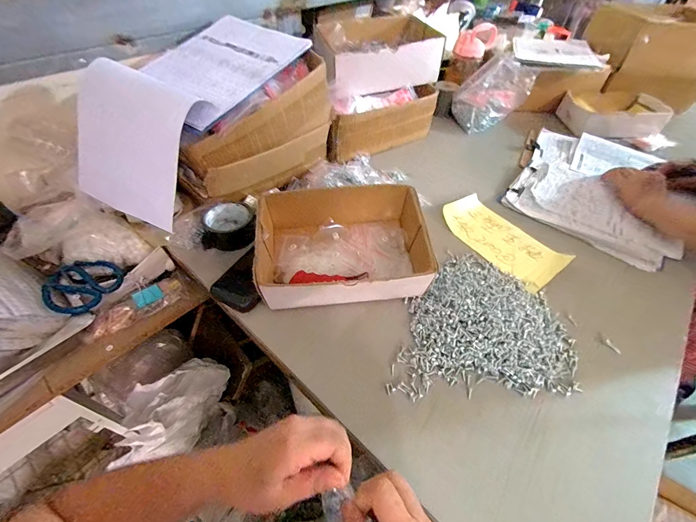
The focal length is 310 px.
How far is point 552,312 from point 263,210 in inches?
19.13

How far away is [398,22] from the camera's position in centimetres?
88.9

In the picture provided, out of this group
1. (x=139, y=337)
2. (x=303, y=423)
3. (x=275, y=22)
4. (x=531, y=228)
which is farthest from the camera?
(x=275, y=22)

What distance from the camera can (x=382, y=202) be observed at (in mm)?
554

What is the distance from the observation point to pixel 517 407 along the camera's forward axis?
1.323 ft

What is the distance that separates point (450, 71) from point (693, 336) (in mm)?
954

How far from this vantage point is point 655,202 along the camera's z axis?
0.629 m

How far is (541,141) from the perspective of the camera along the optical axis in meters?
0.875

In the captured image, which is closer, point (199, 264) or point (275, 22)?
point (199, 264)

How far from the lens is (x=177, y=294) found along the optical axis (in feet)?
1.943

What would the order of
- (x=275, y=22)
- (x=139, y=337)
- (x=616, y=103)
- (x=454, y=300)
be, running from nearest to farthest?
(x=454, y=300) → (x=139, y=337) → (x=275, y=22) → (x=616, y=103)

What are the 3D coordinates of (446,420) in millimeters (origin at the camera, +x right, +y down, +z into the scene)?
(123, 201, 390)

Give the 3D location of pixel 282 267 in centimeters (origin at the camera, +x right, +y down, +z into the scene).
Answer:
(-11.0, 1.1, 51.9)

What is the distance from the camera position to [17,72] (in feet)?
1.718

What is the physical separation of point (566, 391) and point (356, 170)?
0.525 meters

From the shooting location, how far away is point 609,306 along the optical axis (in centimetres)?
52.7

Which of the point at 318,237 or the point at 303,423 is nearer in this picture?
the point at 303,423

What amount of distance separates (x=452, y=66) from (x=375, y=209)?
0.770 metres

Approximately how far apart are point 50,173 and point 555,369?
95.0 cm

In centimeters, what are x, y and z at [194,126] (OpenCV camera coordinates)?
(-23.1, -20.3, 46.8)

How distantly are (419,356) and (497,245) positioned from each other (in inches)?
11.99

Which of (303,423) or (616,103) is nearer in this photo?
(303,423)

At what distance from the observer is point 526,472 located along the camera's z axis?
36.1cm
